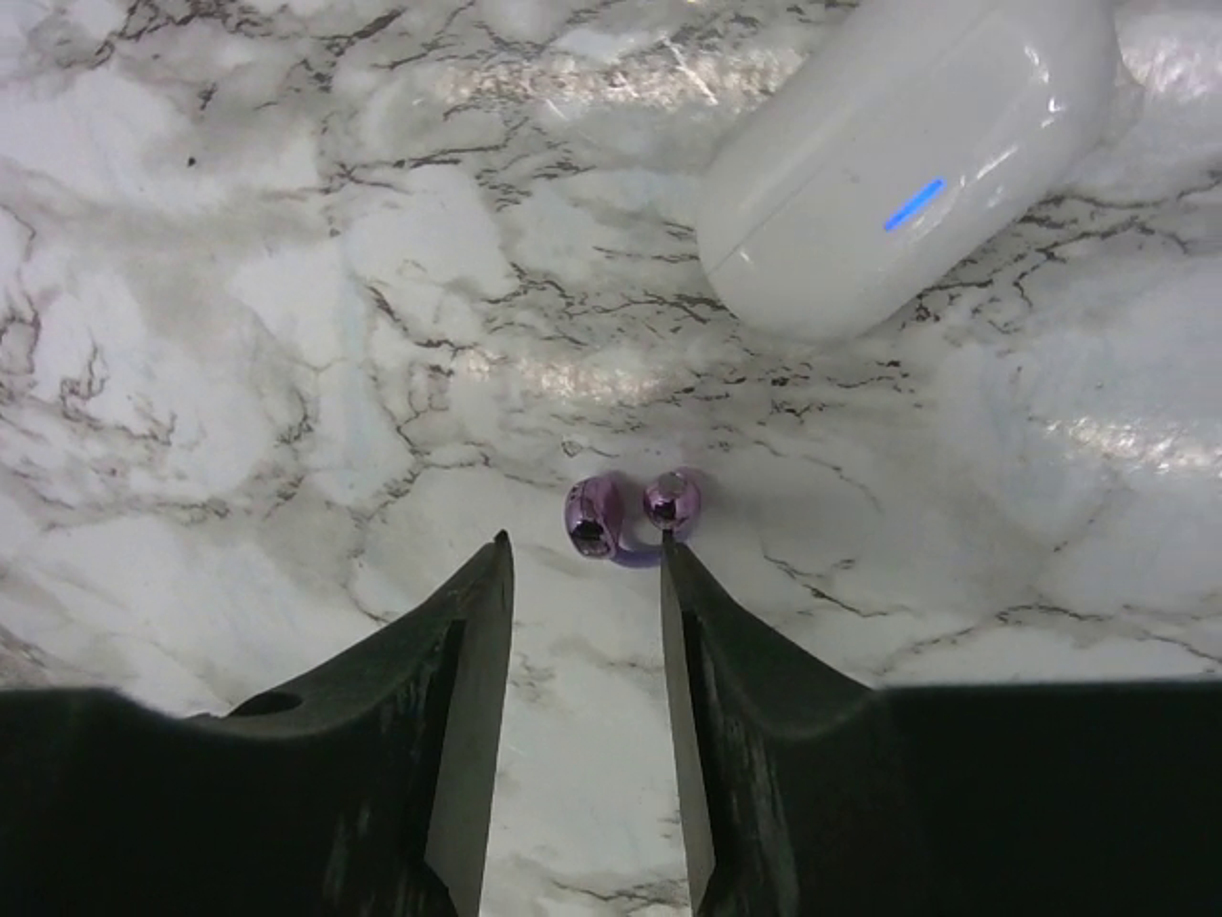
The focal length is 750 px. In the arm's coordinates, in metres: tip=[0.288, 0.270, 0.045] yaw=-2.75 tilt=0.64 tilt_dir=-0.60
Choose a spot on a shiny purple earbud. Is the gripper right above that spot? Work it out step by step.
Shiny purple earbud: pixel (673, 497)
Spot straight below the gripper: (624, 519)
Offset right in the image ≈ 0.011 m
Offset up in the image ≈ 0.006 m
Image right, in the arm's axes = (cos(yaw), sin(yaw)) = (cos(-2.75), sin(-2.75)) = (-0.924, -0.382)
Image up, in the arm's axes = (-sin(yaw), cos(yaw)) = (0.382, -0.924)
Move = offset right × image right + offset up × image up = 0.011 × (-0.924, -0.382) + 0.006 × (0.382, -0.924) = (-0.008, -0.010) m
Target = tip + move = (0.288, 0.270) + (-0.008, -0.010) = (0.280, 0.260) m
Distance to move = √((-0.008)² + (-0.010)²) = 0.013 m
Lined up (within 0.02 m)? 0.013 < 0.02, so yes
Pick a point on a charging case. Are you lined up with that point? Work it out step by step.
Charging case: pixel (940, 113)
Spot straight below the gripper: (624, 519)
Offset right in the image ≈ 0.057 m
Offset up in the image ≈ 0.079 m
Image right, in the arm's axes = (cos(yaw), sin(yaw)) = (cos(-2.75), sin(-2.75)) = (-0.924, -0.382)
Image up, in the arm's axes = (-sin(yaw), cos(yaw)) = (0.382, -0.924)
Move = offset right × image right + offset up × image up = 0.057 × (-0.924, -0.382) + 0.079 × (0.382, -0.924) = (-0.022, -0.095) m
Target = tip + move = (0.288, 0.270) + (-0.022, -0.095) = (0.266, 0.175) m
Distance to move = √((-0.022)² + (-0.095)²) = 0.098 m
Lined up (within 0.02 m)? 0.098 ≥ 0.02, so no
